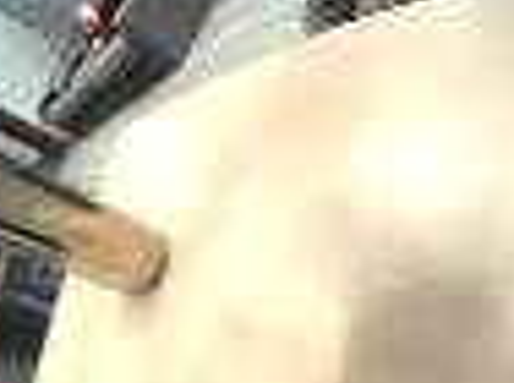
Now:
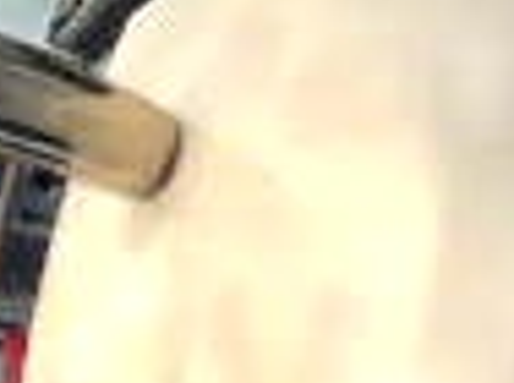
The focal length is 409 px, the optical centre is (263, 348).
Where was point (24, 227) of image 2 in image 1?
[14, 297]
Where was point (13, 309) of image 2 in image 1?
[4, 375]
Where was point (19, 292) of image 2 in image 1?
[9, 360]
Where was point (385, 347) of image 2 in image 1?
out of view
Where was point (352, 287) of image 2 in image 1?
[274, 368]
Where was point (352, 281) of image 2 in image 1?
[274, 365]
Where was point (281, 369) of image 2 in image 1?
out of view
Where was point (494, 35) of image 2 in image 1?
[364, 206]
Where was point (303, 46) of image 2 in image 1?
[252, 198]
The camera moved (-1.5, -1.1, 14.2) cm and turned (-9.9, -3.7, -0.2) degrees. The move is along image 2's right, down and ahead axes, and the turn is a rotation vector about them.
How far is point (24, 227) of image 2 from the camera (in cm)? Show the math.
Same point in image 1: (14, 297)
Lens distortion: too large to triangulate
Depth ~ 220.4 cm
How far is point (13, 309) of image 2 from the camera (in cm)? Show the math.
Same point in image 1: (4, 375)
Lens distortion: too large to triangulate
Depth ~ 220.7 cm
